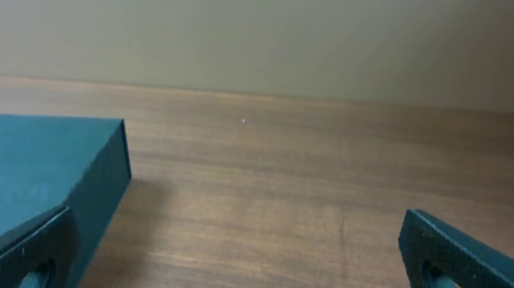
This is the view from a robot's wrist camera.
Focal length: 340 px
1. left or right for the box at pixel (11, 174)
left
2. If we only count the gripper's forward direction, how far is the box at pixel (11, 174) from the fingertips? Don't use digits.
one hundred fifty-two millimetres
